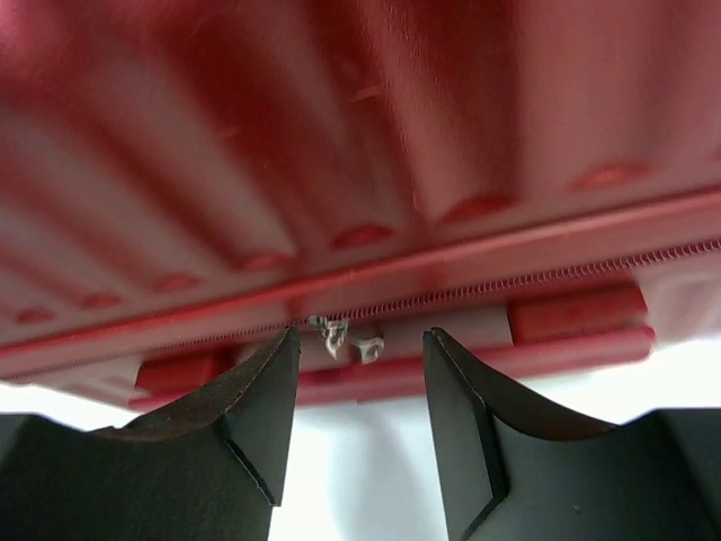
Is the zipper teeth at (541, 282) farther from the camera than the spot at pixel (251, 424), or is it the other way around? The more distant is the zipper teeth at (541, 282).
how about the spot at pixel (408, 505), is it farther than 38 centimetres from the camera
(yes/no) No.
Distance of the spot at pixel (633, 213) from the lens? 10.7 centimetres.
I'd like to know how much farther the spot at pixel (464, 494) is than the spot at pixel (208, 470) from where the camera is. That's about 2.7 centimetres.
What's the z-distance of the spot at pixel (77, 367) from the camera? About 19.2 centimetres.
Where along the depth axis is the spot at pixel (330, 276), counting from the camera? I'd say 13.1 centimetres.
